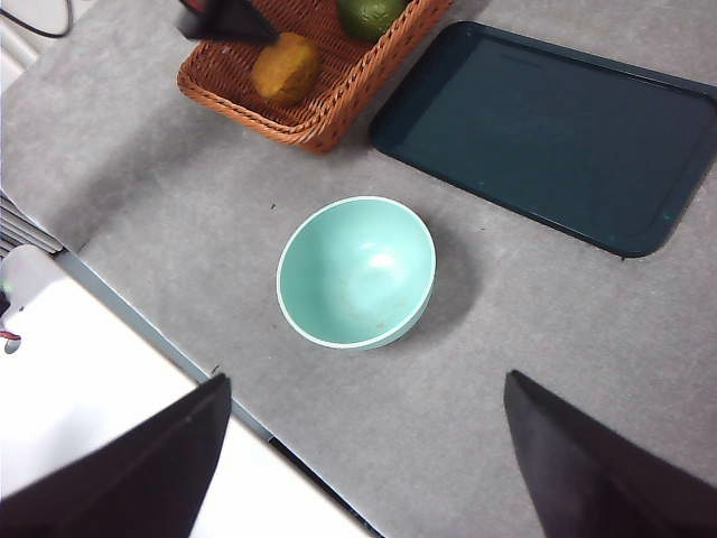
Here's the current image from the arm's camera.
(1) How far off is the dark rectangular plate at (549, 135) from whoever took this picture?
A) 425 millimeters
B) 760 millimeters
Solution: A)
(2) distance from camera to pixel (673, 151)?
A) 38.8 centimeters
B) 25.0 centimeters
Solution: A)
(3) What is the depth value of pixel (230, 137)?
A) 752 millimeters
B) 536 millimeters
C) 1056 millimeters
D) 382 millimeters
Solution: B)
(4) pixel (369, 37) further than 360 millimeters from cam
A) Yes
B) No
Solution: A)
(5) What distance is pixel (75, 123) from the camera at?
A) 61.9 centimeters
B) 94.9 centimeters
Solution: A)
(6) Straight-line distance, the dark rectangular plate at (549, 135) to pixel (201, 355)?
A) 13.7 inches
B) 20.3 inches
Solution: A)
